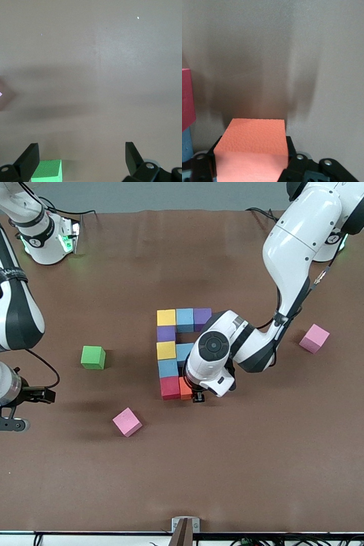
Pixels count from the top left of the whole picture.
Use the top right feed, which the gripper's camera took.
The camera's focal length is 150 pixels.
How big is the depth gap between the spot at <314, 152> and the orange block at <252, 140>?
Around 53 mm, I think.
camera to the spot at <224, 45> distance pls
Around 147 mm.
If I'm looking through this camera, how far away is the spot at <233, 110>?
Somewhere near 165 mm.
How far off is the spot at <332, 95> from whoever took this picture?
About 162 mm.
